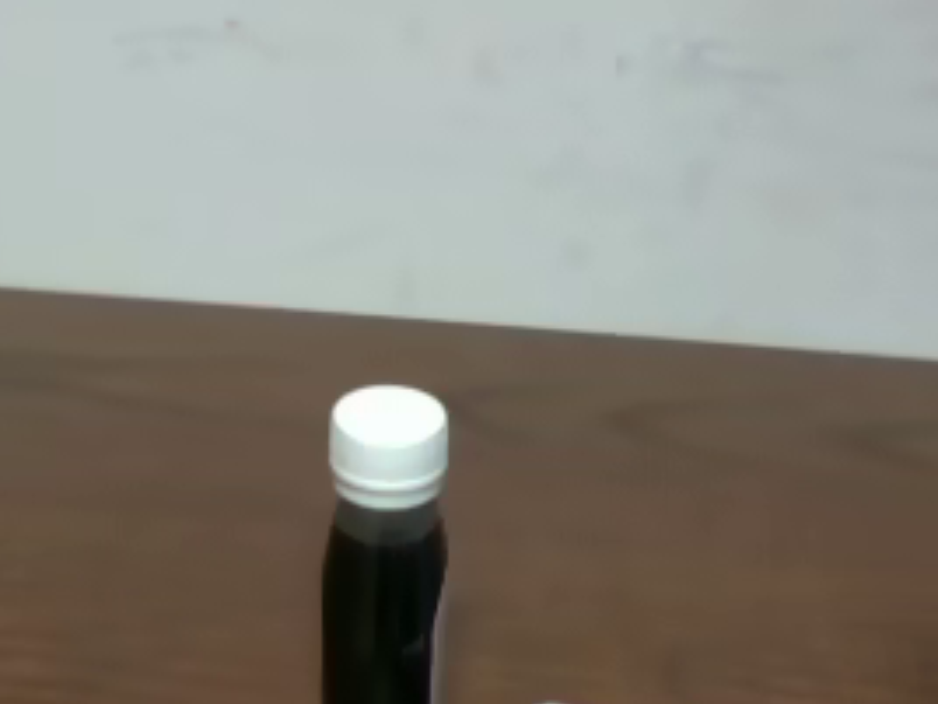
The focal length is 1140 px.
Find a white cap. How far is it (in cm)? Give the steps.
Position in the image: (390, 425)
Endpoints: (388, 387), (388, 506)
Size in the image = 506 − 387 = 119 px
Actual size ≈ 3.1 cm
Depth = focal length × actual size / size in the image = 1140 × 3.1 / 119 = 29.7 cm
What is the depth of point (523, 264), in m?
0.583
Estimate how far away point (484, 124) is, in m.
0.546
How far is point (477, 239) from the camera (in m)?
0.577
